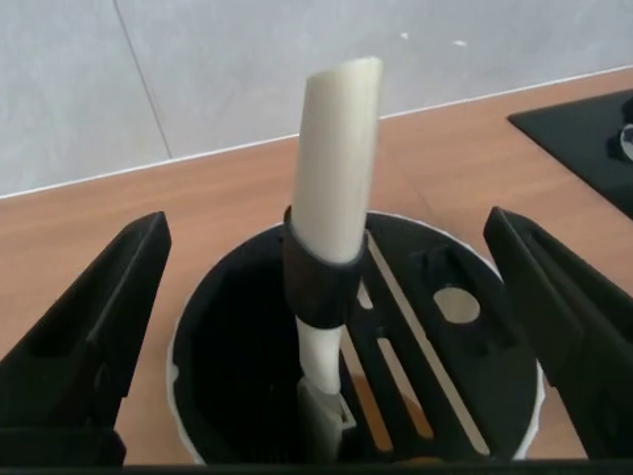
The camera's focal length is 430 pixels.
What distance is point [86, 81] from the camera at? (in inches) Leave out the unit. 21.2
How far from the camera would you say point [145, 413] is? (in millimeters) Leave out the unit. 327
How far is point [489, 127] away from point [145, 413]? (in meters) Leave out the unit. 0.582
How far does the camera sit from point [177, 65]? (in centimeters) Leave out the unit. 55.4
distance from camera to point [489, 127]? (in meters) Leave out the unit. 0.635
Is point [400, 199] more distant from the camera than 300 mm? Yes
